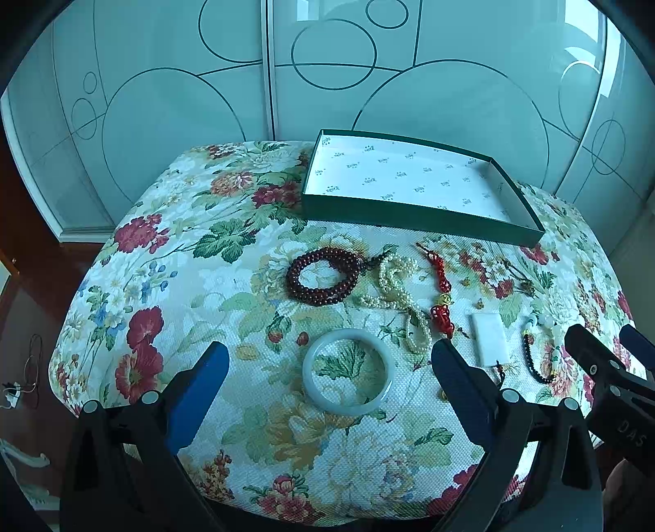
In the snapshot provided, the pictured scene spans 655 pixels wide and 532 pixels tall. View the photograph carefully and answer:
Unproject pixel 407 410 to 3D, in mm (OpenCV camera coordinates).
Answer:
(58, 104, 164)

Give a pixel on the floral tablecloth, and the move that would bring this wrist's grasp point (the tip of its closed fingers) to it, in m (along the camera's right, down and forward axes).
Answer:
(204, 286), offset (-0.124, -0.022, 0.096)

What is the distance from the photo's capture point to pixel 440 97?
1.162 feet

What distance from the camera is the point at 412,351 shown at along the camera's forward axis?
0.637 ft

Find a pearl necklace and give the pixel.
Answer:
(399, 294)

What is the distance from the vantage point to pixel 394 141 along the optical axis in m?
0.387

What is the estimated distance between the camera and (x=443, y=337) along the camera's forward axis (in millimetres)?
202

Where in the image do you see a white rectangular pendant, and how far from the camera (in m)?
(491,339), 0.193 m

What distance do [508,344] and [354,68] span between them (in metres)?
0.479

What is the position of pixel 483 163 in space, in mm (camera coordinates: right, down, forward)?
(296, -214, 385)

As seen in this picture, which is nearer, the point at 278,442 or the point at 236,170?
the point at 278,442

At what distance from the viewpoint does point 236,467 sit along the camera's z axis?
132 mm

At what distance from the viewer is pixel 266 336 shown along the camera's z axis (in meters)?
0.200

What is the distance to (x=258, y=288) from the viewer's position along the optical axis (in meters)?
0.227

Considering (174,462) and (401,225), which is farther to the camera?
(401,225)

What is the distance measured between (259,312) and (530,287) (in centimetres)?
30.9

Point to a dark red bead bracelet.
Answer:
[323,275]

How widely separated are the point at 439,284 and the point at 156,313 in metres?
0.285

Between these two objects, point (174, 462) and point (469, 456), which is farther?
point (469, 456)

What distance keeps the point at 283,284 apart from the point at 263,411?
0.382 ft

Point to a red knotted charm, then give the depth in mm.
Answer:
[445,296], 221 mm

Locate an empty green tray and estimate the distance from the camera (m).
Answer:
(413, 214), 0.263 m

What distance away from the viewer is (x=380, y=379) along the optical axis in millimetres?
180
